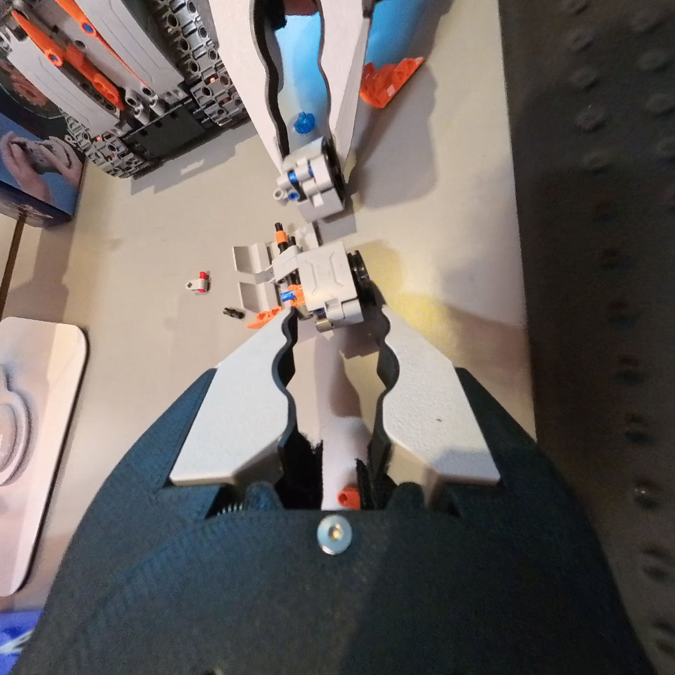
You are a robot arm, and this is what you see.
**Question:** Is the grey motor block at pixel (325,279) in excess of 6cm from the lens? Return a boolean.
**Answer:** True

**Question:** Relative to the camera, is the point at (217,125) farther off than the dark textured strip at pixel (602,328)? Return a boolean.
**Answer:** True

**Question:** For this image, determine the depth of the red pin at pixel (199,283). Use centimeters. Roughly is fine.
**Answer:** Approximately 21cm.

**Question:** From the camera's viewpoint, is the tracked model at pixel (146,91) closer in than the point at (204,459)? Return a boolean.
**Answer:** False

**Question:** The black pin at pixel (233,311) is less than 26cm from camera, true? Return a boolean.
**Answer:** True

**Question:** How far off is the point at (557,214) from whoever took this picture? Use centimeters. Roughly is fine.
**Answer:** Approximately 13cm.

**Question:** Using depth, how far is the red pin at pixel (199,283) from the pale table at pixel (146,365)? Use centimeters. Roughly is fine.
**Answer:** Approximately 8cm.

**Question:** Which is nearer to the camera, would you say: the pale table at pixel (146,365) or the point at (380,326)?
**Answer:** The point at (380,326).

